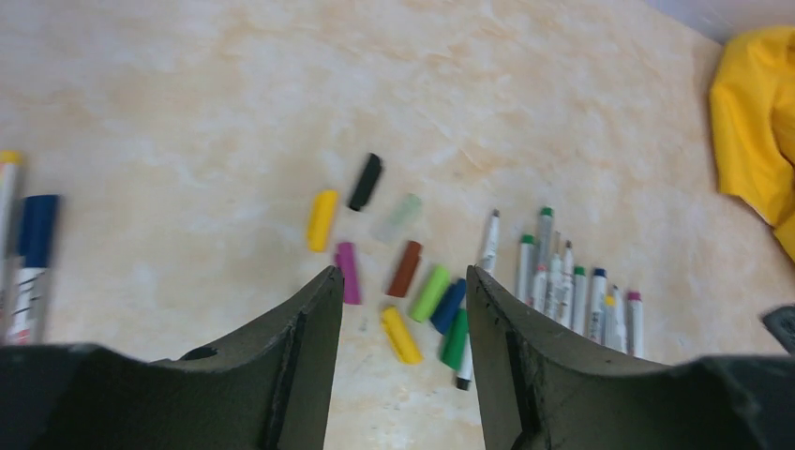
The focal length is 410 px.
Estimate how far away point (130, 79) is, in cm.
25.3
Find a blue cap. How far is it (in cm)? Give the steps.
Position in the image: (39, 210)
Opposite edges: (31, 266), (42, 195)
Size in the image = sqrt((42 - 31)**2 + (266 - 195)**2) = 72 px
Actual size ~ 3.9 cm
Depth = focal length * actual size / size in the image = 410 * 3.9 / 72 = 22.2 cm
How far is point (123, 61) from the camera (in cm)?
25.3
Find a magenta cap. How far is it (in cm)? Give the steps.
Position in the image: (346, 248)
Opposite edges: (343, 242), (351, 304)
Size in the image = sqrt((351 - 343)**2 + (304 - 242)**2) = 63 px
Actual size ~ 4.1 cm
Depth = focal length * actual size / size in the image = 410 * 4.1 / 63 = 26.7 cm
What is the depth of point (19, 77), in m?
0.233
